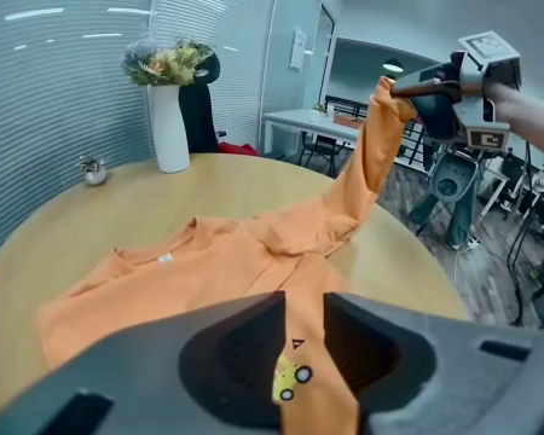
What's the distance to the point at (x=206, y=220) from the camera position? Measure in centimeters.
Approx. 29.2 cm.
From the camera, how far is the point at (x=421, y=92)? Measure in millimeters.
Approx. 166 mm.
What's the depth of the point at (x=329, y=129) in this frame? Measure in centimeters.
Approx. 122.8 cm.
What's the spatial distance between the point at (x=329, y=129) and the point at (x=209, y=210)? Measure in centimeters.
Approx. 120.1 cm.
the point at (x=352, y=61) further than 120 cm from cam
Yes.
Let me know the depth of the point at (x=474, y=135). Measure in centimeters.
Approx. 12.1 cm.
